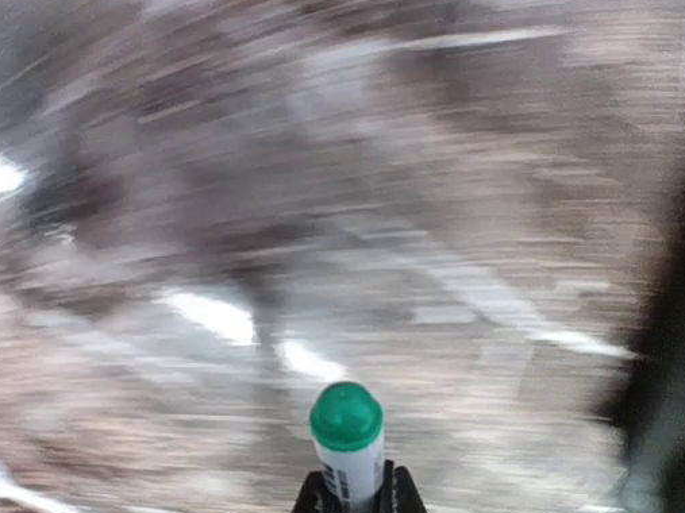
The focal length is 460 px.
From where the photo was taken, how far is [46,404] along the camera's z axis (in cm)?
11.4

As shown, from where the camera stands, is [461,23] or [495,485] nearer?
[461,23]

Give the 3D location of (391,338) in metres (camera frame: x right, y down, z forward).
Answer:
(0.016, 0.027, 0.152)

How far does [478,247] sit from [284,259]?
6.6cm

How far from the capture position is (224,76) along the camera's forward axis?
9.8 centimetres

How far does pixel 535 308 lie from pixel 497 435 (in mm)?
78

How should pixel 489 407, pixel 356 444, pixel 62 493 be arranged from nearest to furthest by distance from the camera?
pixel 356 444 < pixel 62 493 < pixel 489 407

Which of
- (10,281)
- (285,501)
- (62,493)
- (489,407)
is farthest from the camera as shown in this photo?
(489,407)

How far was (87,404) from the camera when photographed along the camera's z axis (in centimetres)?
12.0

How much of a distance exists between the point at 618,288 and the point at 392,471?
171 millimetres

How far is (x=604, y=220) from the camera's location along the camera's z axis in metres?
0.17

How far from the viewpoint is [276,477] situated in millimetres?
163

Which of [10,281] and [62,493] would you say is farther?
[62,493]

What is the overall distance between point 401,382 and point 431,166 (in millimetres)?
80

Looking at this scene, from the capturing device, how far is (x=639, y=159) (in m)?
0.17

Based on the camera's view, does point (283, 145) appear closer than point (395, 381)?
Yes

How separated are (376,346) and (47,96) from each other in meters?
0.12

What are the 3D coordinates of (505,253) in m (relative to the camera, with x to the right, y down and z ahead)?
(0.057, -0.001, 0.156)

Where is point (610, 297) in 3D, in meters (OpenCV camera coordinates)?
(0.130, 0.021, 0.200)

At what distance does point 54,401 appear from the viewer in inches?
4.53

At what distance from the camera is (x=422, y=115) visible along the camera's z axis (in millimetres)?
121

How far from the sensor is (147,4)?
0.08 metres

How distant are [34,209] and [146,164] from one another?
0.03 metres
